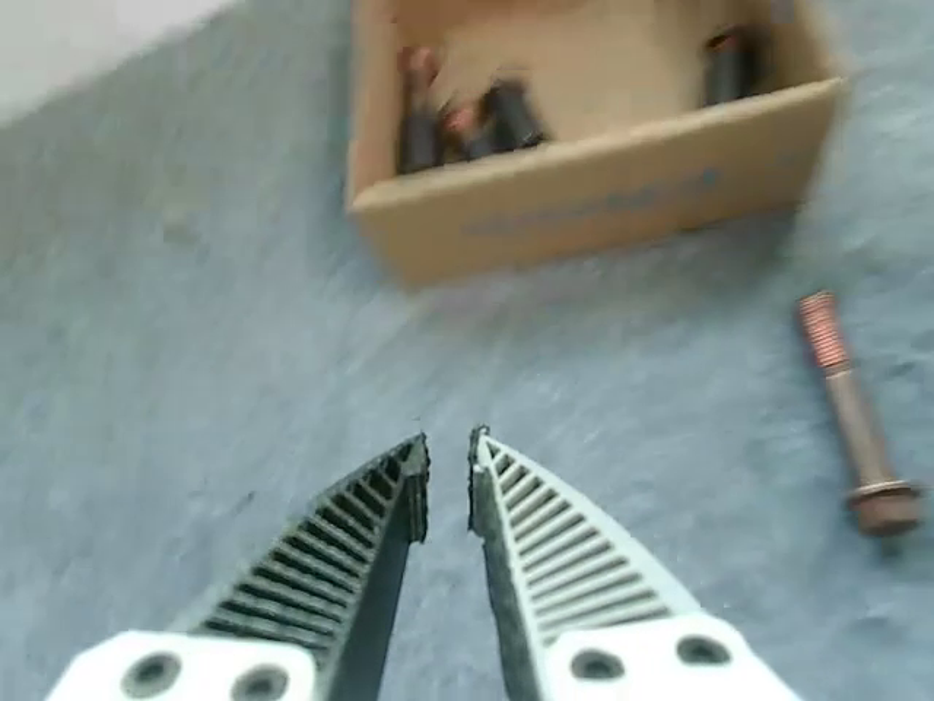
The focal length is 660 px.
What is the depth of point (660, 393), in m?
0.212
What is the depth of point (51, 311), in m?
0.321
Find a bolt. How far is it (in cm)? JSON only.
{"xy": [850, 424], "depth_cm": 19.0}
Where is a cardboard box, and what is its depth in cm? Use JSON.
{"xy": [584, 192], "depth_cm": 21.7}
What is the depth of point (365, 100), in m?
0.242
